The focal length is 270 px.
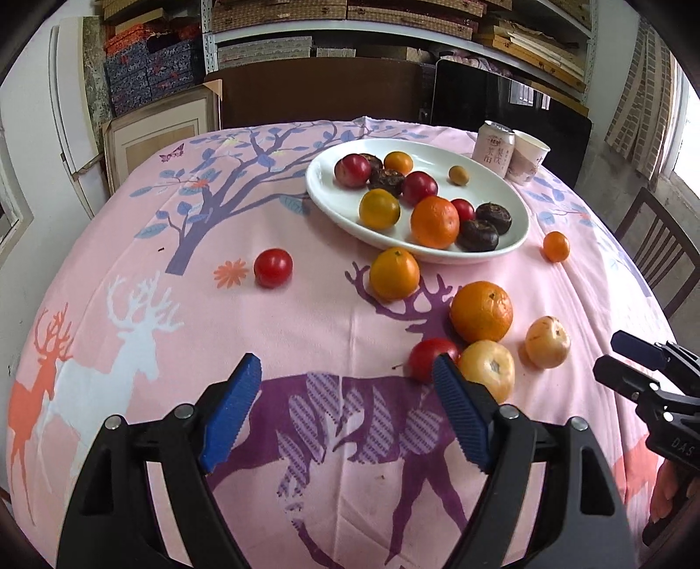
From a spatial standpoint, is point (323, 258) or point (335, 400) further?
point (323, 258)

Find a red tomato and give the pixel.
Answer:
(427,357)

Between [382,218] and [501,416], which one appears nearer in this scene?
[501,416]

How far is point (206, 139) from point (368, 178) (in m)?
0.379

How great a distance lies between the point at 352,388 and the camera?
0.162m

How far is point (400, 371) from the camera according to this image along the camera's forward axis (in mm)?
170

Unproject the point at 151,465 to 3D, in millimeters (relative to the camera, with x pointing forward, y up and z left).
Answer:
(111, -115, 126)

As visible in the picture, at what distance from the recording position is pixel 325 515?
10.9 cm

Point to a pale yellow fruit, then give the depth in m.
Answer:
[490,366], 0.139 m

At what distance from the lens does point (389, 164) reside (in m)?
0.308

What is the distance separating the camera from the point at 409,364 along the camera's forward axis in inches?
6.29

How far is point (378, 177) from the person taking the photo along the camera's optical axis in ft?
0.929

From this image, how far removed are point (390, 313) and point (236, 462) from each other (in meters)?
0.148

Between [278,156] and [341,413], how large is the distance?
378 millimetres

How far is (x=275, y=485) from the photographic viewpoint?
119 mm

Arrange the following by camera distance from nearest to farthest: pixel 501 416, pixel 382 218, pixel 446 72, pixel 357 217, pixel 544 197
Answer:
pixel 501 416, pixel 382 218, pixel 357 217, pixel 544 197, pixel 446 72

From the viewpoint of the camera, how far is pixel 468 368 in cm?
14.2

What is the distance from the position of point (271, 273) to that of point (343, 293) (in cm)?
5.7

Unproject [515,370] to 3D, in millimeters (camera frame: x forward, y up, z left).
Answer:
(168, -62, -129)
